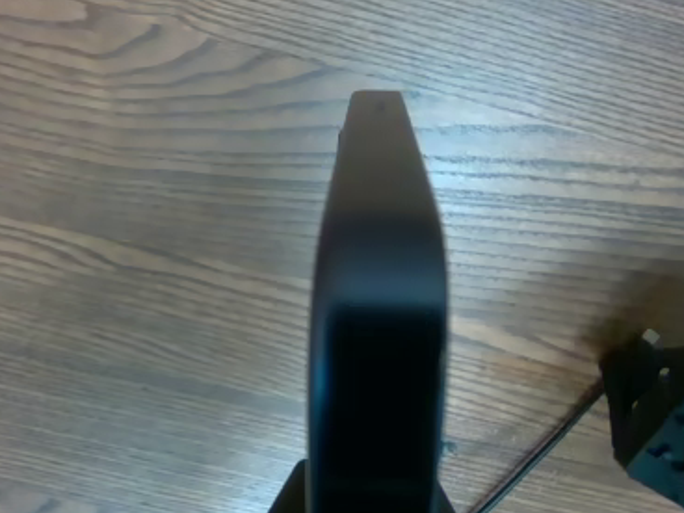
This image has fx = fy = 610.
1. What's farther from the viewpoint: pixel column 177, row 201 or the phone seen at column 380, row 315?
pixel column 177, row 201
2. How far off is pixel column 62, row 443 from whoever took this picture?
~13.8 in
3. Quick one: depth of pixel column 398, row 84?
~13.4 in
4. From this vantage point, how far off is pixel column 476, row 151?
~13.7 in
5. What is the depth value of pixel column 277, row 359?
~13.9 in
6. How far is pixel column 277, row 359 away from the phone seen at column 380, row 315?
~12.2 in
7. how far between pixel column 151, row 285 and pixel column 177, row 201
~2.0 in
